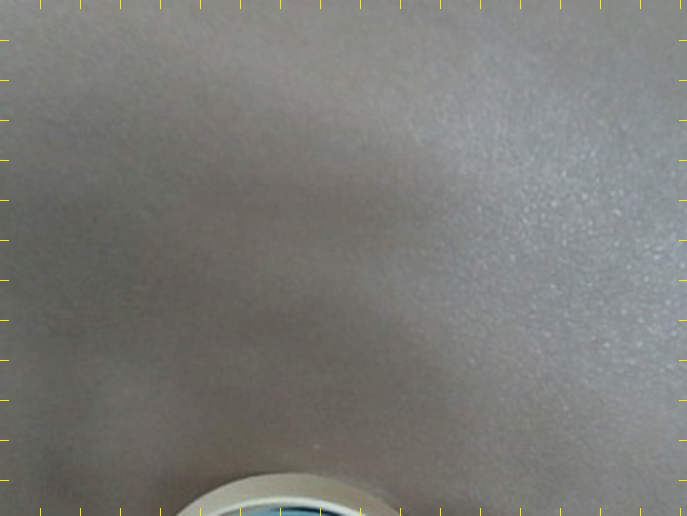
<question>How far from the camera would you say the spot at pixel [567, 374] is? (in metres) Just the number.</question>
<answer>0.157</answer>
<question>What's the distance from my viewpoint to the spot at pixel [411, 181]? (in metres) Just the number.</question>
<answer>0.156</answer>
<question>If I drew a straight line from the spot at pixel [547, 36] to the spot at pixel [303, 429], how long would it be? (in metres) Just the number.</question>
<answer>0.084</answer>
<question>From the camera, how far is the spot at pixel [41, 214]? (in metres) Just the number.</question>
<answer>0.158</answer>
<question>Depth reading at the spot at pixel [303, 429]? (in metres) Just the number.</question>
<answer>0.159</answer>
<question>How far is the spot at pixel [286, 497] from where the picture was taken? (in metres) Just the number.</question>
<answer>0.149</answer>
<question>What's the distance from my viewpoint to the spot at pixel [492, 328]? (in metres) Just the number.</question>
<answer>0.157</answer>
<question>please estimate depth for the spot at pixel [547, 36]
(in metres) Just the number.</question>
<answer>0.154</answer>
